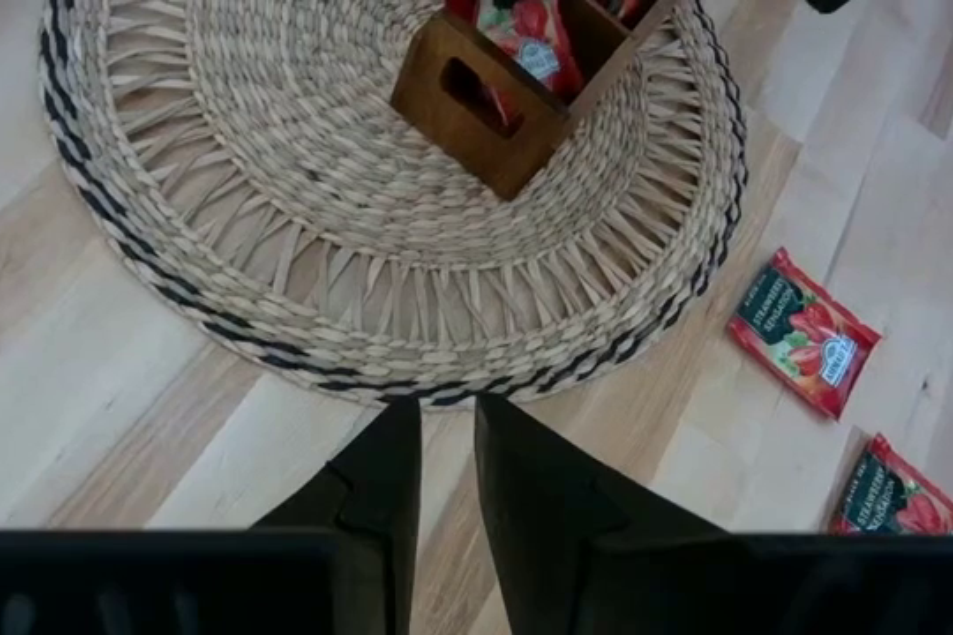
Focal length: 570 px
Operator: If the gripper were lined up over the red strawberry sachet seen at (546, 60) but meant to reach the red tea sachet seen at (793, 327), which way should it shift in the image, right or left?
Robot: right
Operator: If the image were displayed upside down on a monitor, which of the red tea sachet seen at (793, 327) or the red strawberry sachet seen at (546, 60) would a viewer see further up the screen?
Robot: the red tea sachet
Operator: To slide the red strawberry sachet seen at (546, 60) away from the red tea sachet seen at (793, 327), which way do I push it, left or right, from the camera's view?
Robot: left
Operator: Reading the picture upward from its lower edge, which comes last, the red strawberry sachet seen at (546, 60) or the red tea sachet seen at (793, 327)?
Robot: the red strawberry sachet
